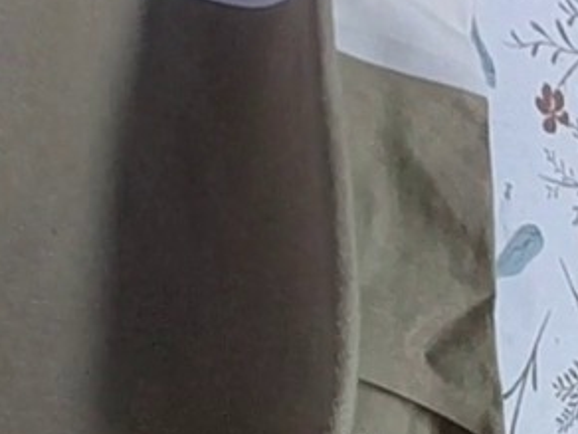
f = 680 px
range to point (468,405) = 17.3 centimeters
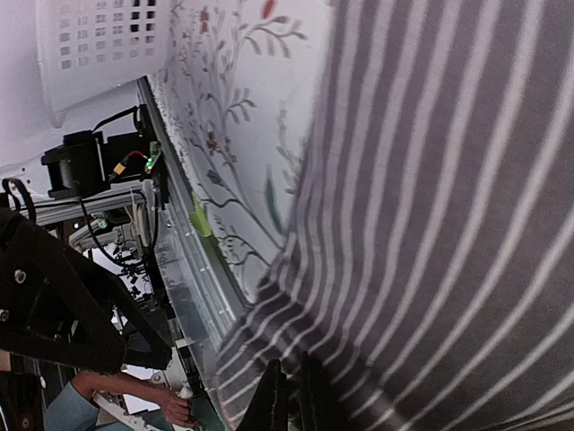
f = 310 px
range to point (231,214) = 17.0 centimeters
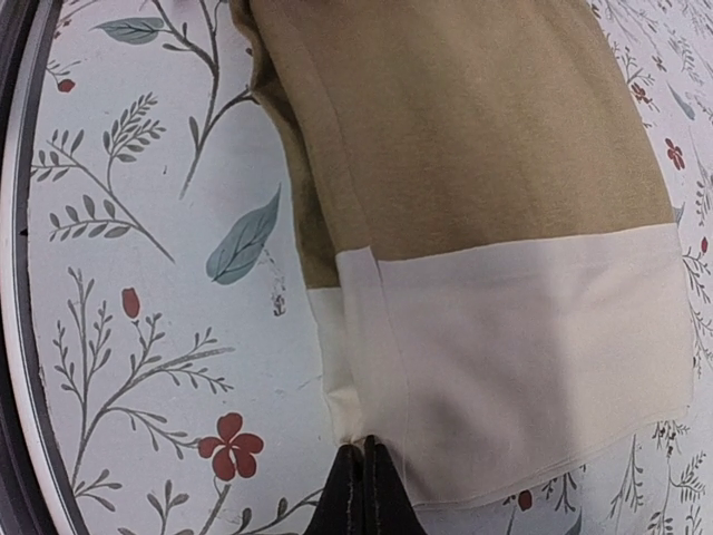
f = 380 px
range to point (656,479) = 11.0 centimeters
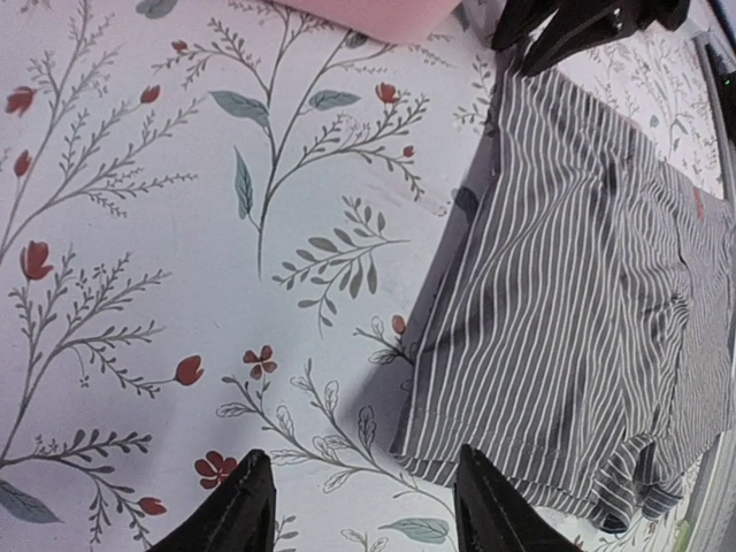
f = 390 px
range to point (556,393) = 17.7 centimeters
